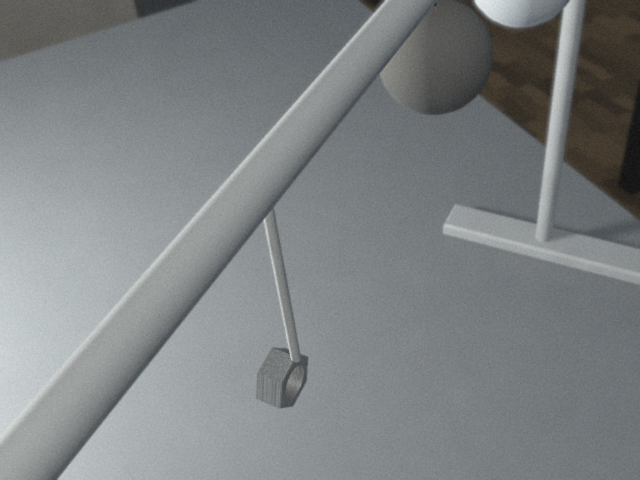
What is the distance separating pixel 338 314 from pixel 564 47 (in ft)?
0.832

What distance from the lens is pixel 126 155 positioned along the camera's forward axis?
2.599 feet

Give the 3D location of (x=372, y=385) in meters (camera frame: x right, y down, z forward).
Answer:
(0.037, 0.103, 0.559)

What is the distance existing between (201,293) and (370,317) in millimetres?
450

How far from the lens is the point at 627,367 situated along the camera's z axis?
54.9 cm

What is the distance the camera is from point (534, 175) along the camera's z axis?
0.709 m

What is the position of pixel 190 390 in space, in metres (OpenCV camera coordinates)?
(-0.094, 0.109, 0.571)

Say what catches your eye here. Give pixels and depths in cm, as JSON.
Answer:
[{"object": "ball", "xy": [441, 61], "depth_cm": 25.5}]

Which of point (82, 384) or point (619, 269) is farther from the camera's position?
point (619, 269)

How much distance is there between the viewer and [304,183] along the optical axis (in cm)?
73.2

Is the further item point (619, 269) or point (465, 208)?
point (465, 208)

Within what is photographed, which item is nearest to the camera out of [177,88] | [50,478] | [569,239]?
[50,478]

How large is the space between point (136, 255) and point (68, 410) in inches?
21.99

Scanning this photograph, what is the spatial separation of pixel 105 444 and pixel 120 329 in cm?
43.1

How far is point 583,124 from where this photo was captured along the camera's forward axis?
84.69 inches

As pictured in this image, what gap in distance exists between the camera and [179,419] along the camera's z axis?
55.4 cm

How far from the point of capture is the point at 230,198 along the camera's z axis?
0.565 ft

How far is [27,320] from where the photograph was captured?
63.8 centimetres
